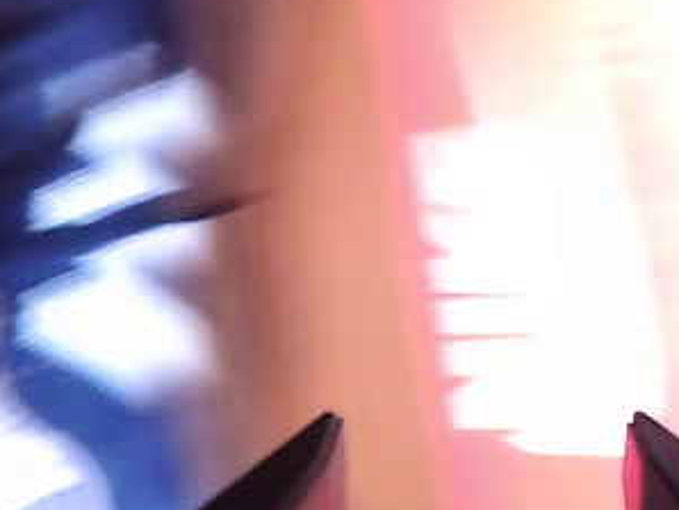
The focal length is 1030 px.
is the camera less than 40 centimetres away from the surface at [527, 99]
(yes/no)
Yes
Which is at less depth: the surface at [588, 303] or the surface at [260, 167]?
surface at [588, 303]
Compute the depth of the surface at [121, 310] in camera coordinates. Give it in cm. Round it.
33
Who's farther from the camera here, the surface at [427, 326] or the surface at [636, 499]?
surface at [427, 326]
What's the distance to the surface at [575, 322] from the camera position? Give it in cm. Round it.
27
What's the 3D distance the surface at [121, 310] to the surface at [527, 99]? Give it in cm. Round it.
14
